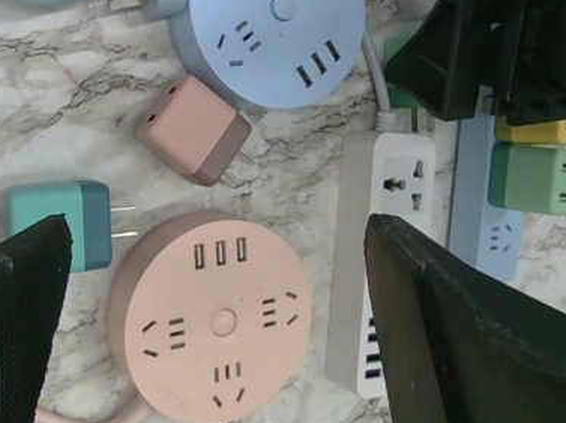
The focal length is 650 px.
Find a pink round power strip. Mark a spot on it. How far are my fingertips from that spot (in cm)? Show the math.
Where the fingertips would meet: at (217, 228), depth ≈ 14.9 cm
Pink round power strip: at (209, 308), depth ≈ 33.2 cm
Ahead = object depth - fingertip depth = 33.2 - 14.9 = 18.3 cm
Right of the fingertips ≈ -1.3 cm
Down from the fingertips ≈ 6.3 cm
Total distance = √(ahead² + right² + down²) = √(18.3² + (-1.3)² + 6.3²) = 19.4 cm
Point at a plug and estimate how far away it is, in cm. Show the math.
Location: (192, 131)
Edges: (156, 102), (231, 160)
Span in the image = √((231 - 156)² + (160 - 102)²) = 95 px
Physical span ≈ 4.8 cm
Depth = focal length × physical span / span in the image = 650 × 4.8 / 95 = 32.8 cm
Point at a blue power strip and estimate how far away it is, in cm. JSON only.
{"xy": [484, 240], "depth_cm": 42.7}
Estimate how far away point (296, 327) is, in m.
0.357
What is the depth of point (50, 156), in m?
0.319
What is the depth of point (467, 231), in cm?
43.1
